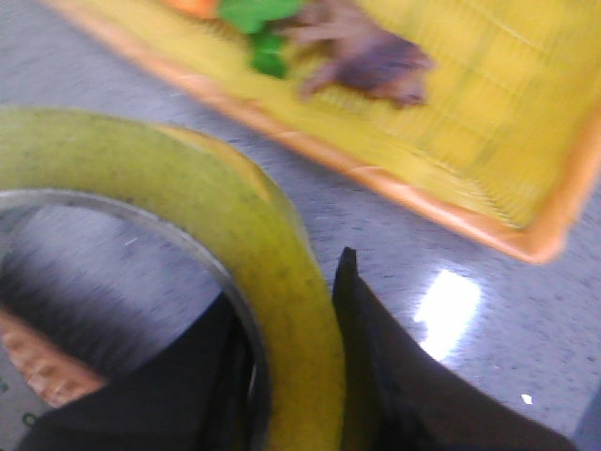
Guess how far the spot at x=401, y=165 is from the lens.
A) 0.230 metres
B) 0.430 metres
A
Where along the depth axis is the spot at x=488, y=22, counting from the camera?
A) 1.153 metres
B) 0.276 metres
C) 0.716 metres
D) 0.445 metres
B
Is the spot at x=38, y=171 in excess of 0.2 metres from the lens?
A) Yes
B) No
B
